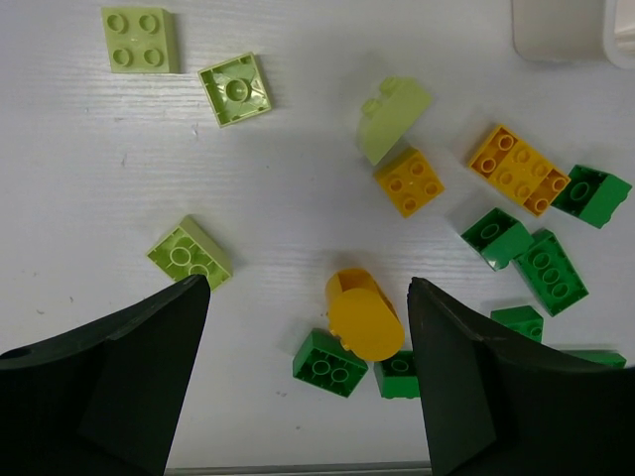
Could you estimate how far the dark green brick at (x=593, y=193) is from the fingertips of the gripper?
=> about 210 millimetres
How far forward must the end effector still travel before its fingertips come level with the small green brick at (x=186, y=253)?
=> about 69 millimetres
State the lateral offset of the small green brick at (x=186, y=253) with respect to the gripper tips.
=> left 78 millimetres
